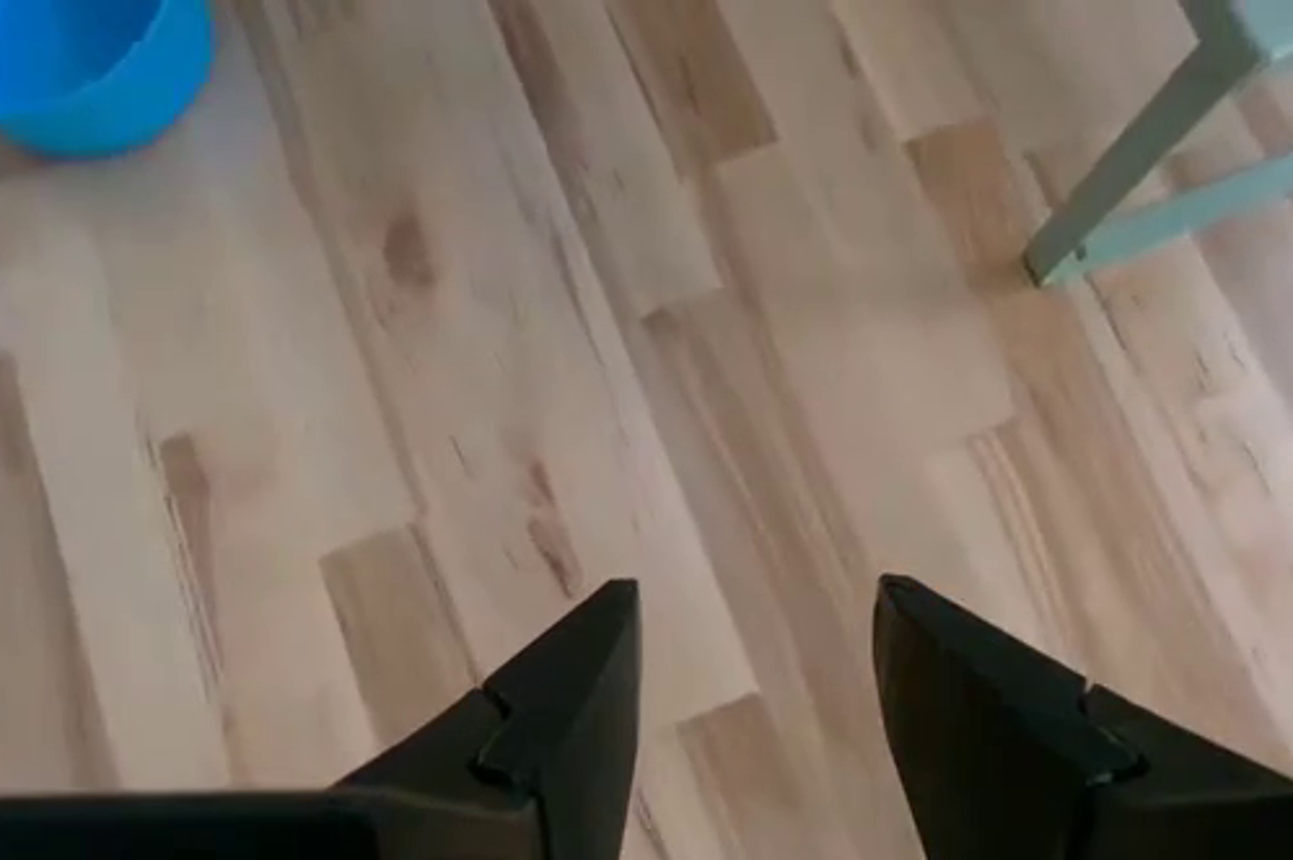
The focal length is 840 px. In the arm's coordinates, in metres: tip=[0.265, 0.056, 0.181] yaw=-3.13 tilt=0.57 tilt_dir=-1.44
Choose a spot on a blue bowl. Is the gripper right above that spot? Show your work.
Blue bowl: pixel (24, 79)
Spot straight below the gripper: (753, 628)
Error right in the picture ≈ -0.295 m
Error up in the picture ≈ 0.218 m
Picture right, in the arm's axes = (cos(yaw), sin(yaw)) = (cos(-3.13), sin(-3.13)) = (-1.000, -0.012)
Picture up, in the arm's axes = (-sin(yaw), cos(yaw)) = (0.012, -1.000)
Move = error right × picture right + error up × picture up = -0.295 × (-1.000, -0.012) + 0.218 × (0.012, -1.000) = (0.298, -0.214) m
Goal = tip + move = (0.265, 0.056) + (0.298, -0.214) = (0.563, -0.158) m
Distance to move = √(0.298² + (-0.214)²) = 0.367 m
Lined up (within 0.02 m)? 0.367 ≥ 0.02, so no
